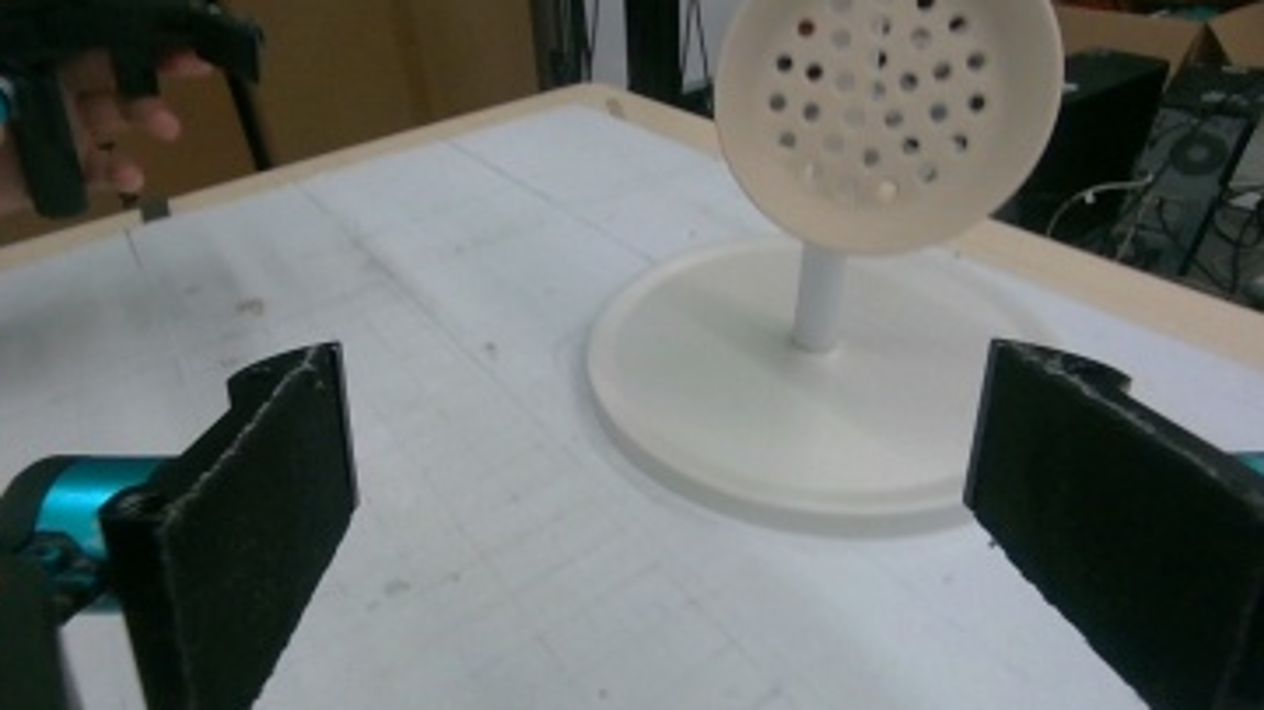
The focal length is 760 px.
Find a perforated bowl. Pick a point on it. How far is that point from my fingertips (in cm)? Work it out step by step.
Where the fingertips would meet: pixel (640, 396), depth ~ 11.2 cm
Perforated bowl: pixel (887, 82), depth ~ 24.0 cm
Ahead = object depth - fingertip depth = 24.0 - 11.2 = 12.8 cm
Right of the fingertips ~ 8.9 cm
Down from the fingertips ~ -9.2 cm
Total distance = sqrt(ahead**2 + right**2 + down**2) = sqrt(12.8**2 + 8.9**2 + (-9.2)**2) = 18.1 cm
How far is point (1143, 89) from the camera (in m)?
1.489
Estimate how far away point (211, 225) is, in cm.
53.3
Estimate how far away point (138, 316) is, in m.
0.438
